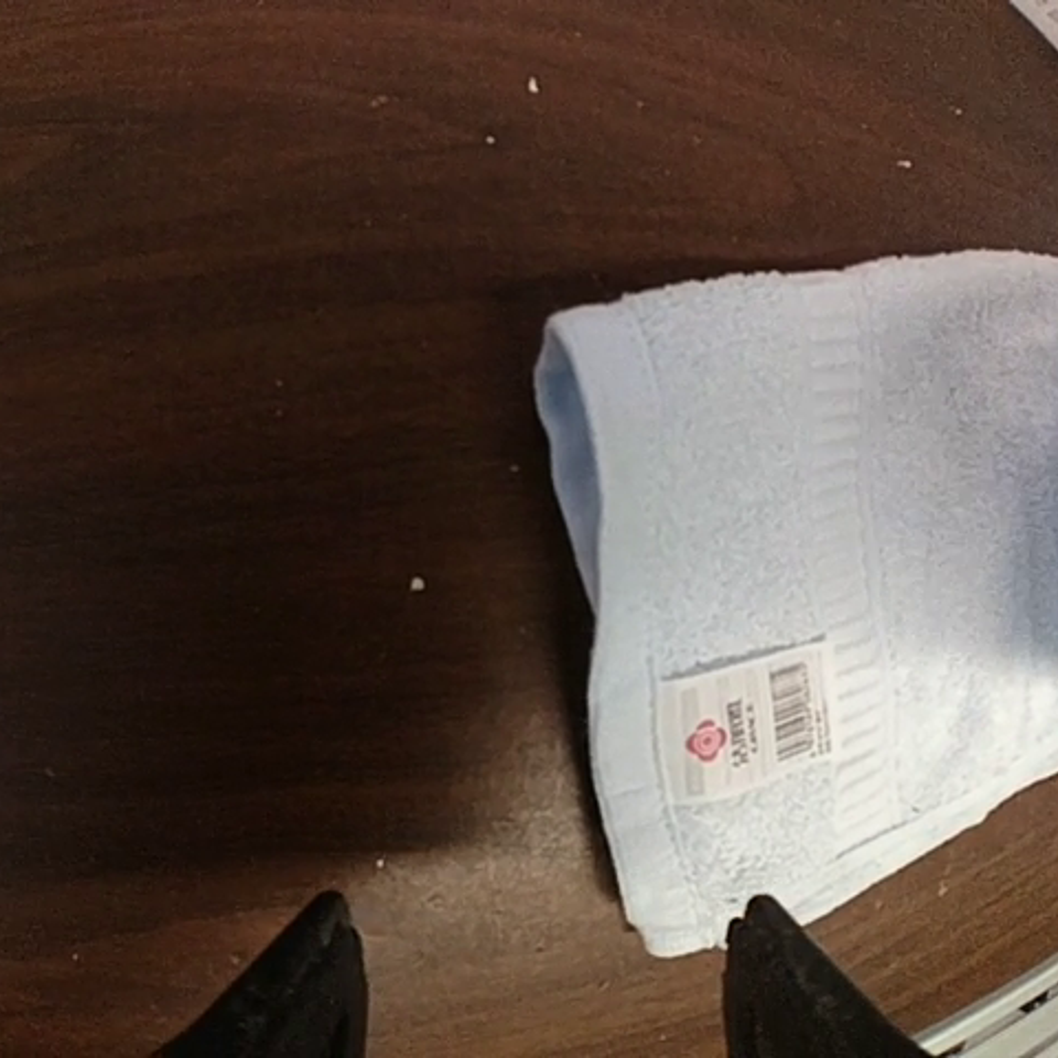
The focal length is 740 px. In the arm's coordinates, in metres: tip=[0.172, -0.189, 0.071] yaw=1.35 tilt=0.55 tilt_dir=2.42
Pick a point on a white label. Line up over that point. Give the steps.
White label: pixel (746, 721)
Spot straight below the gripper: (461, 810)
Offset right in the picture ~ 0.065 m
Offset up in the picture ~ 0.018 m
Picture right, in the arm's axes = (cos(yaw), sin(yaw)) = (cos(1.35), sin(1.35)) = (0.219, 0.976)
Picture up, in the arm's axes = (-sin(yaw), cos(yaw)) = (-0.976, 0.219)
Move = offset right * picture right + offset up * picture up = 0.065 * (0.219, 0.976) + 0.018 * (-0.976, 0.219) = (-0.003, 0.067) m
Goal = tip + move = (0.172, -0.189) + (-0.003, 0.067) = (0.169, -0.122) m
Distance to move = sqrt((-0.003)**2 + 0.067**2) = 0.067 m
Lined up already (within 0.02 m)? 0.067 >= 0.02, so no
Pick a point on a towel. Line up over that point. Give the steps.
Towel: pixel (818, 474)
Spot straight below the gripper: (461, 810)
Offset right in the picture ~ 0.085 m
Offset up in the picture ~ 0.075 m
Picture right, in the arm's axes = (cos(yaw), sin(yaw)) = (cos(1.35), sin(1.35)) = (0.219, 0.976)
Picture up, in the arm's axes = (-sin(yaw), cos(yaw)) = (-0.976, 0.219)
Move = offset right * picture right + offset up * picture up = 0.085 * (0.219, 0.976) + 0.075 * (-0.976, 0.219) = (-0.055, 0.099) m
Goal = tip + move = (0.172, -0.189) + (-0.055, 0.099) = (0.117, -0.090) m
Distance to move = sqrt((-0.055)**2 + 0.099**2) = 0.113 m
Lined up already (within 0.02 m)? 0.113 >= 0.02, so no
